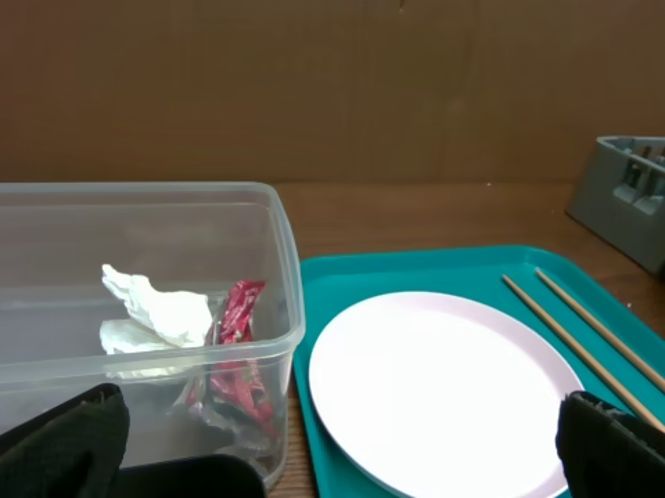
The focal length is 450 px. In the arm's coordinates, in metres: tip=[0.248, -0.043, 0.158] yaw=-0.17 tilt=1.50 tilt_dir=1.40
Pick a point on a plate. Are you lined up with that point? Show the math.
Plate: at (441, 386)
Going straight down, the gripper lands: below the picture
Offset right in the picture ≈ 0.083 m
Offset up in the picture ≈ 0.157 m
Picture right, in the arm's axes = (cos(yaw), sin(yaw)) = (cos(-0.17), sin(-0.17)) = (0.986, -0.169)
Picture up, in the arm's axes = (-sin(yaw), cos(yaw)) = (0.169, 0.986)
Move = offset right * picture right + offset up * picture up = 0.083 * (0.986, -0.169) + 0.157 * (0.169, 0.986) = (0.108, 0.141) m
New position = tip + move = (0.248, -0.043) + (0.108, 0.141) = (0.356, 0.098) m
Length of the move = sqrt(0.108^2 + 0.141^2) = 0.178 m
Lined up (within 0.02 m)? 0.178 >= 0.02, so no
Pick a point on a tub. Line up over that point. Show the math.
Tub: at (81, 277)
Going straight down, the gripper lands: below the picture
Offset right in the picture ≈ -0.191 m
Offset up in the picture ≈ 0.221 m
Picture right, in the arm's axes = (cos(yaw), sin(yaw)) = (cos(-0.17), sin(-0.17)) = (0.986, -0.169)
Picture up, in the arm's axes = (-sin(yaw), cos(yaw)) = (0.169, 0.986)
Move = offset right * picture right + offset up * picture up = -0.191 * (0.986, -0.169) + 0.221 * (0.169, 0.986) = (-0.151, 0.250) m
New position = tip + move = (0.248, -0.043) + (-0.151, 0.250) = (0.097, 0.207) m
Length of the move = sqrt((-0.151)^2 + 0.250^2) = 0.292 m
Lined up to begin with (within 0.02 m)? 0.292 >= 0.02, so no
